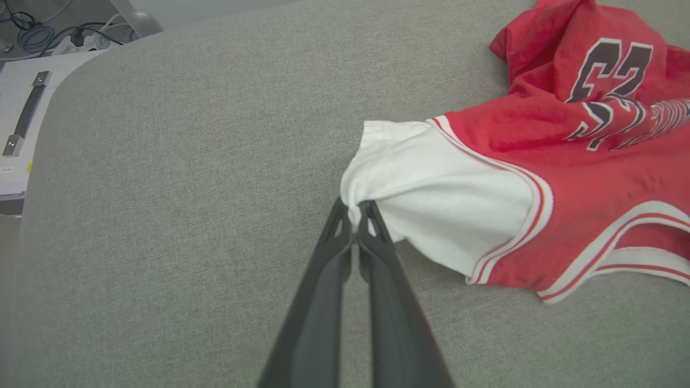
Let me know how far beyond pixel (x=262, y=212) pixel (x=364, y=32) sits along the viewing direction. No need to be exact. Write numbers in words. -> Seven centimetres.
Depth-wise, pixel (x=156, y=267) or the garment at pixel (x=539, y=178): which comes first? -> The garment at pixel (x=539, y=178).
Which of pixel (x=119, y=184) or pixel (x=237, y=15) is the shorter distance from the camera? -> Pixel (x=119, y=184).
Estimate how far the garment at pixel (x=539, y=178) lies from pixel (x=237, y=15) in the physical scene. No need to be exact. Write numbers in words. -> Thirty-six centimetres.
What's the distance between pixel (x=262, y=212) and pixel (x=119, y=184)? No need to be exact. Write numbers in words. -> Thirteen centimetres.
Could you estimate how far pixel (x=244, y=62) is from the camera? No need to be exact. Write numbers in words. -> Twenty-seven centimetres.
Measure how far pixel (x=364, y=32) and pixel (x=156, y=267) are from each other. No need to be exact. Write numbers in words. -> Thirty centimetres.
